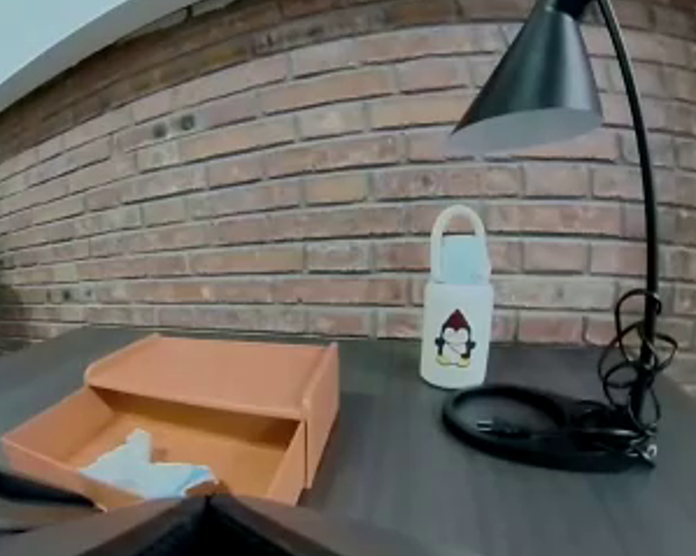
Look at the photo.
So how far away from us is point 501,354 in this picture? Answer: 59.7 centimetres.
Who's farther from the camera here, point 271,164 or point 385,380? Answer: Point 271,164.
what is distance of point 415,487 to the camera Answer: 28.4 centimetres.
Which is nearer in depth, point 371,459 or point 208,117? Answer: Point 371,459.
